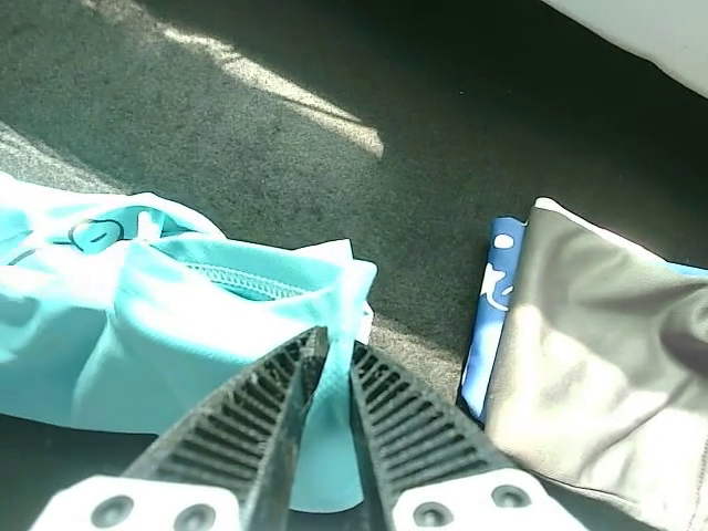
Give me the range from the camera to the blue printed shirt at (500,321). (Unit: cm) 29.7 centimetres
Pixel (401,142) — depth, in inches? 14.3 inches
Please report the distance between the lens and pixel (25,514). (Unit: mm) 276 millimetres
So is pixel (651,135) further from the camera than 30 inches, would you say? no
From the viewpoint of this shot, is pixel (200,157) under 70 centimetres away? yes
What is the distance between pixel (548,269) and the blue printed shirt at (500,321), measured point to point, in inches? 1.7 inches
